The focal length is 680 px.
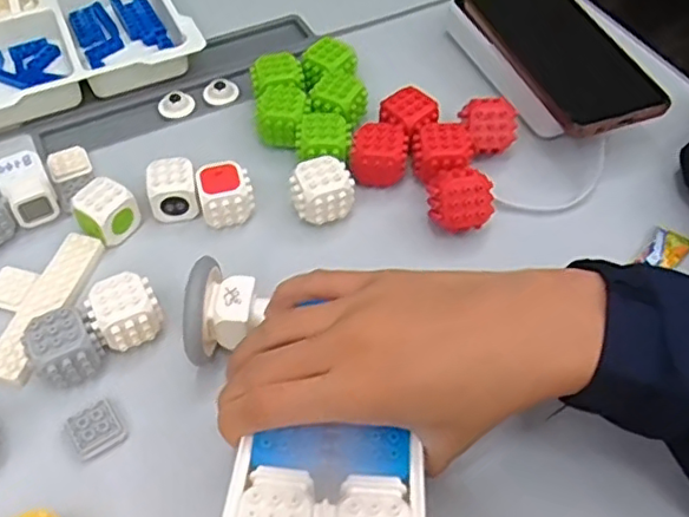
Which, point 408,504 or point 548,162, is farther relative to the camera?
point 548,162

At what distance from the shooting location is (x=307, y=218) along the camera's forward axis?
437mm

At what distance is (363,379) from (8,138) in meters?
0.37

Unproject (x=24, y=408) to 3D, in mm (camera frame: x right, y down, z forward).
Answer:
(-175, 82, 366)

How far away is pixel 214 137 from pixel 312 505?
0.996 ft

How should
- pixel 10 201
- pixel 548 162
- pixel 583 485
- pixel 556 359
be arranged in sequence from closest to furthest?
pixel 556 359
pixel 583 485
pixel 10 201
pixel 548 162

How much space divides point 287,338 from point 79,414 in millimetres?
133

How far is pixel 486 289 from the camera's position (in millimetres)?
286

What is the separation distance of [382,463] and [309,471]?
32 mm

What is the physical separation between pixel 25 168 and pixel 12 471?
0.628 feet

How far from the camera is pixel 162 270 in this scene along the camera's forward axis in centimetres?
42.8

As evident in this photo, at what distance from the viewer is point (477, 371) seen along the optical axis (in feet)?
0.90

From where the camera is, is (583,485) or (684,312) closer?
(684,312)

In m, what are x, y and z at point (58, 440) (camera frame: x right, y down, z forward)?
(-0.152, 0.097, 0.357)

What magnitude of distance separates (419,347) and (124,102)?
0.35 m

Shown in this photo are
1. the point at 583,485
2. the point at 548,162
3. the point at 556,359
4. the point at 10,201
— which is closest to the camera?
the point at 556,359

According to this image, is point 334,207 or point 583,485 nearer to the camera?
point 583,485

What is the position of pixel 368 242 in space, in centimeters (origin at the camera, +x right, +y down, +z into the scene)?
(1.6, -1.0, 44.5)

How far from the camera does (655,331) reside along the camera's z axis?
0.27m

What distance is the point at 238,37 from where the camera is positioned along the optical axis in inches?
23.40

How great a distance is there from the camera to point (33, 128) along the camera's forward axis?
500 millimetres

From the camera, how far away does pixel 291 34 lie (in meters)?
0.58

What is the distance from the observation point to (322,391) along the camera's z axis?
0.28 meters
